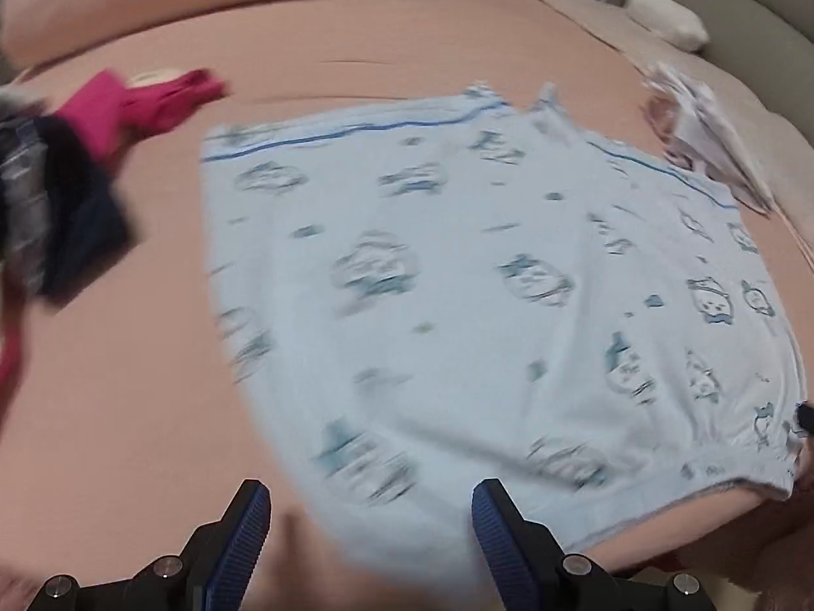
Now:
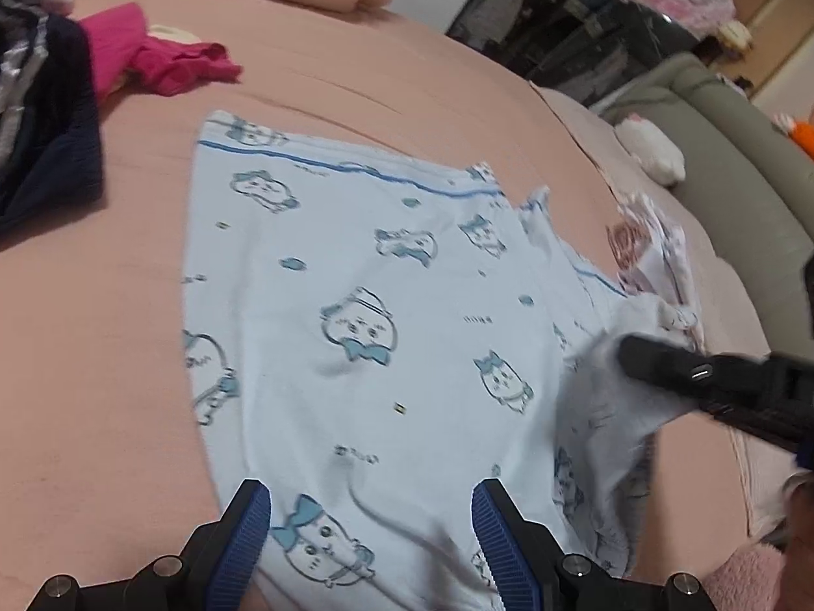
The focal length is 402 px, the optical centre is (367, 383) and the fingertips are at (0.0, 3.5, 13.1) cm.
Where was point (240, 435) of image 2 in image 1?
[278, 381]
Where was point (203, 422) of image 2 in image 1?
[240, 379]
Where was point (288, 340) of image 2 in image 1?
[311, 294]
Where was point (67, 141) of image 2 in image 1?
[93, 201]
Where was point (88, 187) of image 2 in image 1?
[122, 230]
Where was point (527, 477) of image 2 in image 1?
[577, 371]
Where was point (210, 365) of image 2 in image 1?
[243, 331]
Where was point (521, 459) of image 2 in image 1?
[567, 353]
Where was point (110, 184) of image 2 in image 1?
[140, 221]
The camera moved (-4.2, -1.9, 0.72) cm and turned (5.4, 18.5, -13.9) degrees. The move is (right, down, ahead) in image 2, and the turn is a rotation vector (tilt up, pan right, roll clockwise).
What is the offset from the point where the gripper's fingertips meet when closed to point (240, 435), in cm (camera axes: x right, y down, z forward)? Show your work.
Match in image 1: (278, 381)
Lens distortion: small
With the camera's turn undone = (278, 381) rotated by (-5.4, -18.5, 13.9) degrees = (125, 380)
Disparity in x = 125 - 240 = -115 px
Pixels from centre = 125 - 367 = -242 px
Depth = (focal length * move right - pixels from centre * move ahead) / disparity = (402 * (-4.2) - (-242) * 0.72) / (-115) = (-1688.4 - (-174.24)) / (-115) = -1514.16 / (-115) = 13.2 cm
Right of the camera: about -4.3 cm
Down from the camera: about 1.8 cm
From the fingertips = (right, down, depth) - fingertips = (-4.3, 1.8, 13.2) - (0.0, 3.5, 13.1) = (-4.3, -1.7, 0.1) cm
If I closed now, would that point be between the fingertips? maybe
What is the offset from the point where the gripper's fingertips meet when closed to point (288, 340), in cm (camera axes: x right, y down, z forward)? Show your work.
Match in image 1: (311, 294)
Lens distortion: small
With the camera's turn undone = (311, 294) rotated by (-5.4, -18.5, 13.9) degrees = (192, 298)
Disparity in x = 192 - 288 = -96 px
Pixels from centre = 192 - 367 = -175 px
Depth = (focal length * move right - pixels from centre * move ahead) / disparity = (402 * (-4.2) - (-175) * 0.72) / (-96) = (-1688.4 - (-126)) / (-96) = -1562.4 / (-96) = 16.3 cm
Right of the camera = (x - centre x) * depth / focal length = (288 - 367) * 16.3 / 402 = -3.2 cm
Down from the camera = (y - centre y) * depth / focal length = (340 - 383) * 16.3 / 402 = -1.7 cm
From the fingertips = (right, down, depth) - fingertips = (-3.2, -1.7, 16.3) - (0.0, 3.5, 13.1) = (-3.2, -5.2, 3.2) cm
If I closed now, would that point be between the fingertips? no
